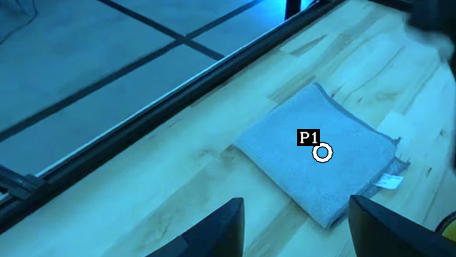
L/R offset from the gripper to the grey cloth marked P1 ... 2.1 in right
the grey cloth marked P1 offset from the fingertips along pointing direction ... 9.5 in
